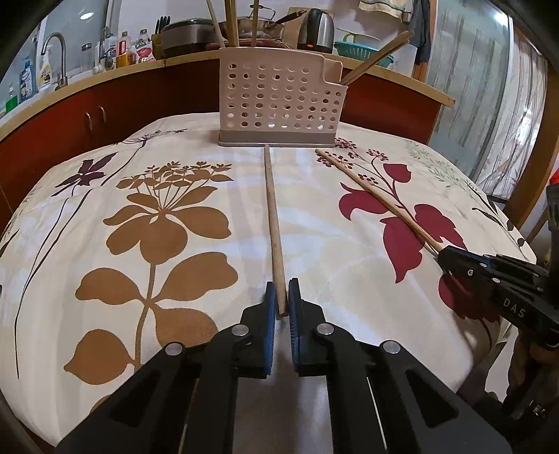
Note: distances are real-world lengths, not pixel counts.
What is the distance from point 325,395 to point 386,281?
0.093 metres

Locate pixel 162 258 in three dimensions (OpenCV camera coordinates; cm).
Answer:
(-8.6, 1.7, 13.9)

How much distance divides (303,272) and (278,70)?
0.806ft

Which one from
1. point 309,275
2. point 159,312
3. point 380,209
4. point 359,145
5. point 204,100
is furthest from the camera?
point 204,100

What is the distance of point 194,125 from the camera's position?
0.395m

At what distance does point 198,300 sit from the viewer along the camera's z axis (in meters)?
0.122

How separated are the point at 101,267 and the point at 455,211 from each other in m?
0.415

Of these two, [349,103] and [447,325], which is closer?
[447,325]

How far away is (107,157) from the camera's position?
9.99 inches

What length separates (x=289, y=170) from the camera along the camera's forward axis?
0.244 metres

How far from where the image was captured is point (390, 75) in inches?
18.30

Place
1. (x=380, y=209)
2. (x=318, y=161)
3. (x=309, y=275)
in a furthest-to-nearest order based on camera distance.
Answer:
(x=318, y=161)
(x=380, y=209)
(x=309, y=275)

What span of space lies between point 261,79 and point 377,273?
0.258 meters

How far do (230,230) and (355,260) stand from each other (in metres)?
0.100

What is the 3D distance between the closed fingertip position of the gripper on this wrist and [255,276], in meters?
0.020

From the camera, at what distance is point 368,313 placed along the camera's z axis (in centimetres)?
12.5

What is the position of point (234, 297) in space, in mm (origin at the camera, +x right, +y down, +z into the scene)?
(-29, 38, 127)

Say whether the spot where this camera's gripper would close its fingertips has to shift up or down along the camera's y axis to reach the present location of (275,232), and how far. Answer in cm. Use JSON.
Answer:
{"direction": "up", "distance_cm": 3.7}

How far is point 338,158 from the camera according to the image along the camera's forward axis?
0.290 meters

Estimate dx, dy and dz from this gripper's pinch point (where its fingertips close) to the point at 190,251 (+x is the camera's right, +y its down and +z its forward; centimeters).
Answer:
(-6.6, -2.2, 1.6)

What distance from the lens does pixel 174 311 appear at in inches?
4.47

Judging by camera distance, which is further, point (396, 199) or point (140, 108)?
point (140, 108)

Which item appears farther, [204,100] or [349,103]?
[204,100]

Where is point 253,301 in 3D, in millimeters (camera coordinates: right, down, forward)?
(-17, 41, 126)

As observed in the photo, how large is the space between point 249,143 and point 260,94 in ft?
0.241

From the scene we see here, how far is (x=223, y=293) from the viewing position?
127 mm

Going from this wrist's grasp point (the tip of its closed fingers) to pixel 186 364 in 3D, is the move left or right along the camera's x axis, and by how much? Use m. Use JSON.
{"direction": "left", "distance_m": 0.034}
